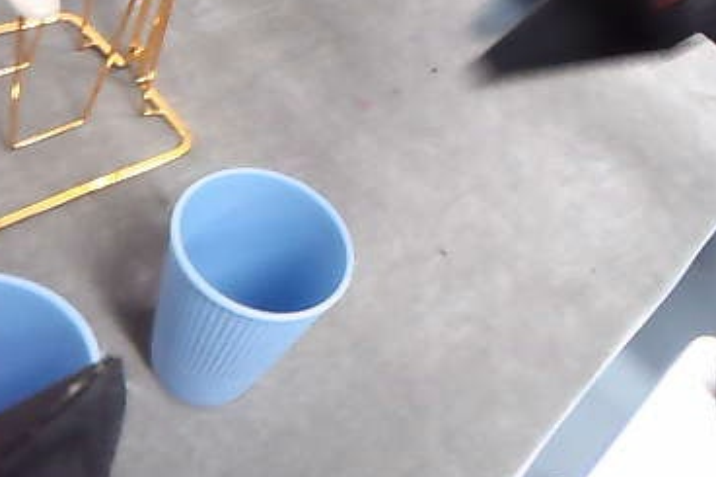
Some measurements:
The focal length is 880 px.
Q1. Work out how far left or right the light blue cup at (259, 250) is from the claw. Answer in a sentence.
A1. The left/right displacement of the light blue cup at (259, 250) relative to the tool tip is 82 millimetres to the left.

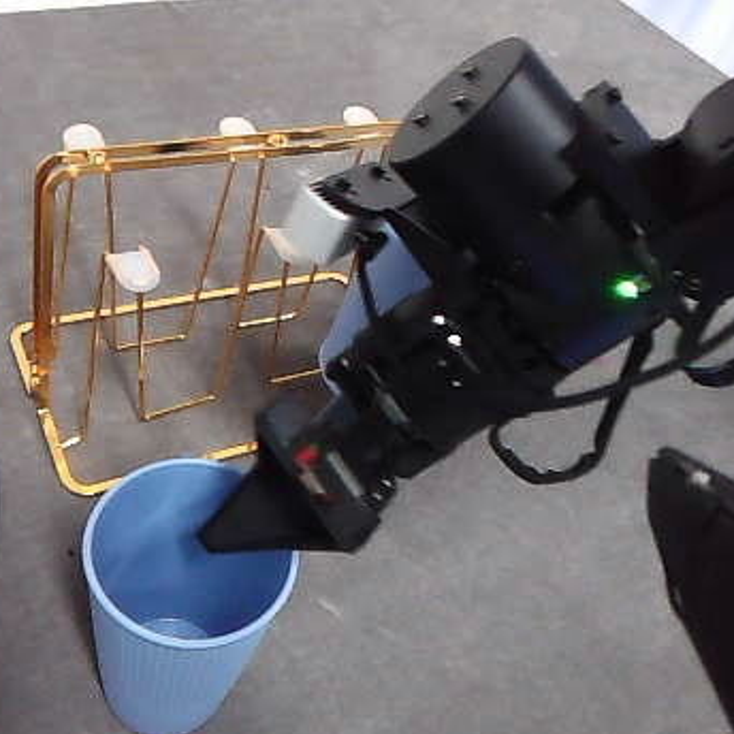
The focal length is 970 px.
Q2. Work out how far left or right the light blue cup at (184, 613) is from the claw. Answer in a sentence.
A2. The left/right displacement of the light blue cup at (184, 613) relative to the tool tip is 67 millimetres to the left.

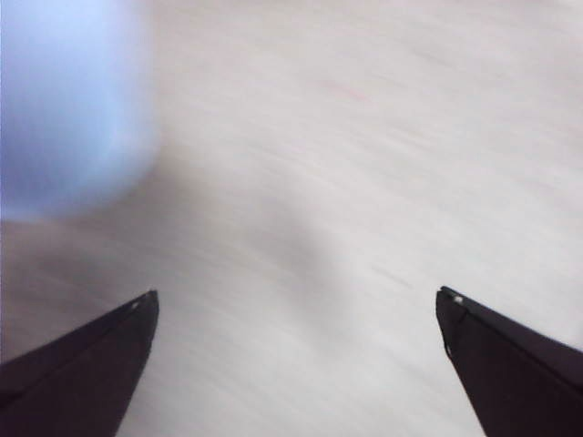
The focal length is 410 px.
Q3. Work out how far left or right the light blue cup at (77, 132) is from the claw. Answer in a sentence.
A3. The left/right displacement of the light blue cup at (77, 132) relative to the tool tip is 85 millimetres to the left.

